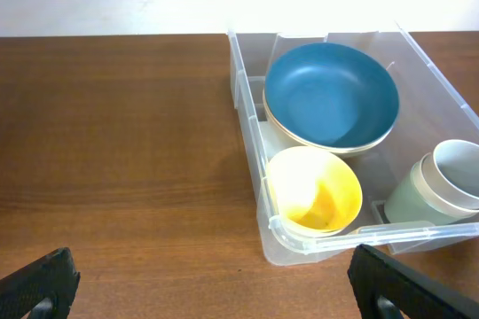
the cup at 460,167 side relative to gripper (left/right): Right.
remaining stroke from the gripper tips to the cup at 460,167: 225mm.
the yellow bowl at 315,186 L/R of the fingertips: Right.
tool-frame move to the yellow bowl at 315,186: Right by 140mm / down by 140mm / forward by 279mm.
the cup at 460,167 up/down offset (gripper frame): Down by 81mm.
